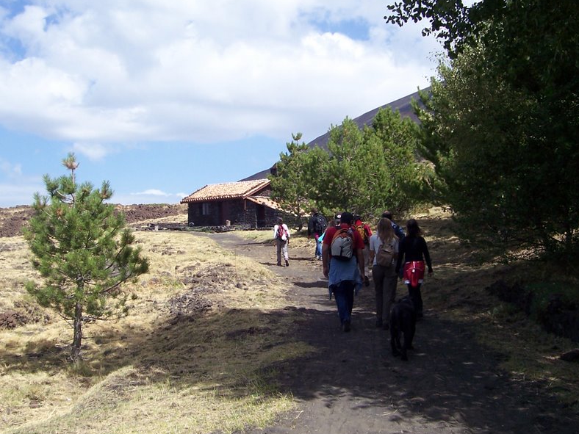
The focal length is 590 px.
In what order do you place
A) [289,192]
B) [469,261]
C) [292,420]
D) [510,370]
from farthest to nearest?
[289,192], [469,261], [510,370], [292,420]

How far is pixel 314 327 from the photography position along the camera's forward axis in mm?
9874

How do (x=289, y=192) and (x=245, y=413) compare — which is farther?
(x=289, y=192)

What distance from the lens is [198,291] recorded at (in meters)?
15.5

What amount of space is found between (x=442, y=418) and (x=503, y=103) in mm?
8352

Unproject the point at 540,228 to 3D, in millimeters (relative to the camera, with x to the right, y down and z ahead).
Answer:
(4630, 202, 10831)

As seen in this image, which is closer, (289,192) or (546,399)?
(546,399)

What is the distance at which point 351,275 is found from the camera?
856cm

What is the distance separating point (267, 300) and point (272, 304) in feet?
1.65

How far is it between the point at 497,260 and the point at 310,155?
61.8 feet

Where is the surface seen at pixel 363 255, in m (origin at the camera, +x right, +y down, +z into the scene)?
(1.10, 0.58, 8.78)

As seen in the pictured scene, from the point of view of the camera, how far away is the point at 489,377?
22.2 ft

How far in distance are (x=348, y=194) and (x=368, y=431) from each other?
22.3 meters

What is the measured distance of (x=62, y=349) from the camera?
1313 cm

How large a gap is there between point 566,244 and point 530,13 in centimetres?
488

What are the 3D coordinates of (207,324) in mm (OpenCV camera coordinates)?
(-1645, 2167, 11918)

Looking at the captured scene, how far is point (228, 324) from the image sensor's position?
37.6 ft

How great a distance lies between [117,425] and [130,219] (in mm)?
57946

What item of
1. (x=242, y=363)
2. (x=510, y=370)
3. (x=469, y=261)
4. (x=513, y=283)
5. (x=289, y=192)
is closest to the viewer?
(x=510, y=370)

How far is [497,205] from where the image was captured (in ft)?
36.1

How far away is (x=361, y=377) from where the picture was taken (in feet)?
22.3

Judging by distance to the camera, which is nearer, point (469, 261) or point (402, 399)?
point (402, 399)

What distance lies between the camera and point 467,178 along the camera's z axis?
469 inches
